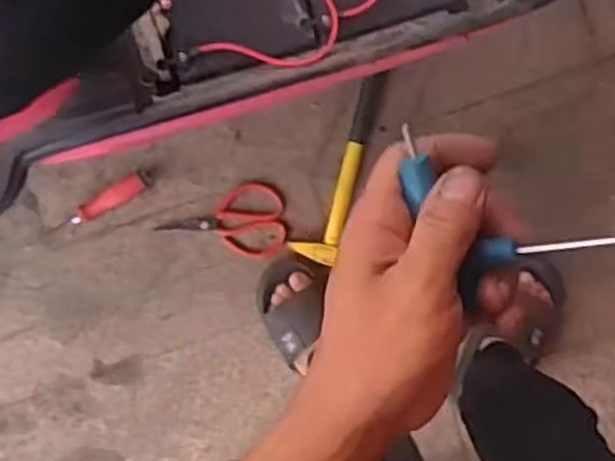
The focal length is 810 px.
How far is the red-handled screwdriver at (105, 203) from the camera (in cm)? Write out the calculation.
Opposite edges: (57, 228), (153, 174)
Physical span across the view ≈ 16.7 cm
Apparent span = √((153 − 57)² + (228 − 174)²) = 110 px
Distance = focal length × physical span / apparent span = 810 × 16.7 / 110 = 123.0 cm
